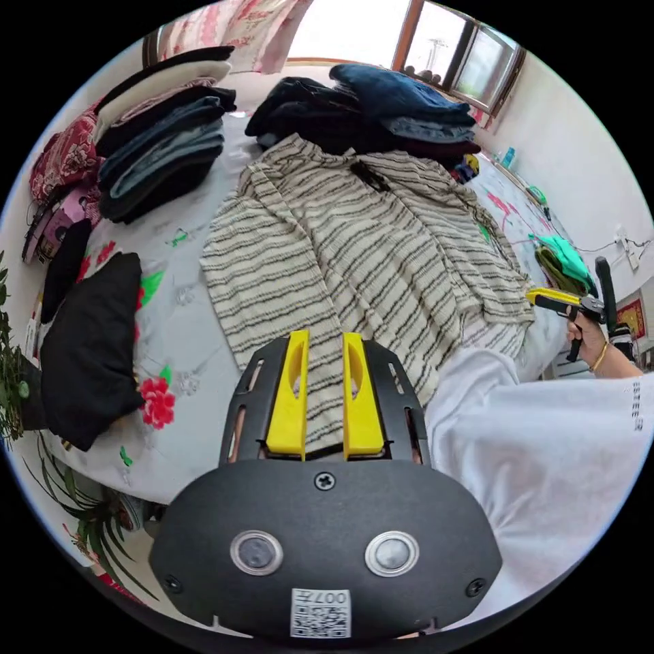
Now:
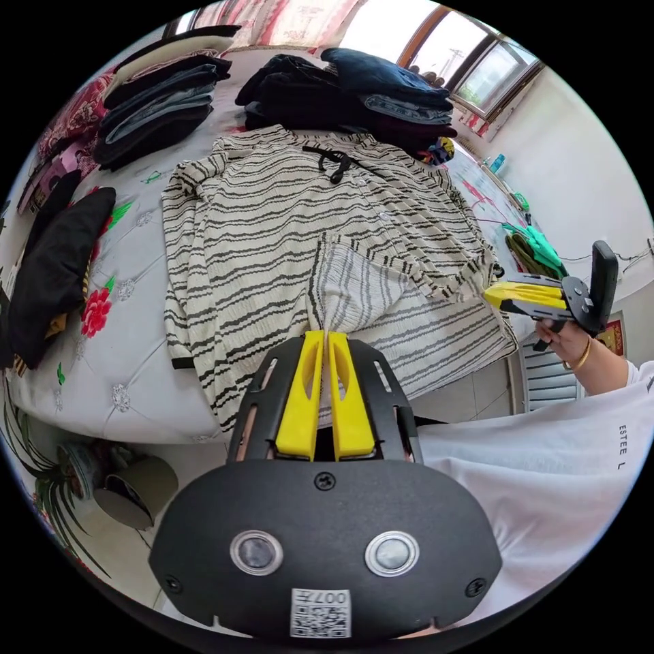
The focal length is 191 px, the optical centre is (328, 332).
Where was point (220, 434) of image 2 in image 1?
hidden
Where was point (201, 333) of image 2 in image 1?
hidden
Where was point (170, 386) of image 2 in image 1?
hidden
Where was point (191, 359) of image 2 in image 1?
hidden
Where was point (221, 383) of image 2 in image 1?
hidden
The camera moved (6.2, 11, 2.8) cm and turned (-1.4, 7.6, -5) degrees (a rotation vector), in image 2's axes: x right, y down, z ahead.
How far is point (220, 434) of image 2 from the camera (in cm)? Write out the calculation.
In image 1: hidden, so can't triangulate
Depth by eye ≈ 18.3 cm
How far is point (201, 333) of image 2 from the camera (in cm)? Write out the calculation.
In image 1: hidden, so can't triangulate
Depth by eye ≈ 17.9 cm
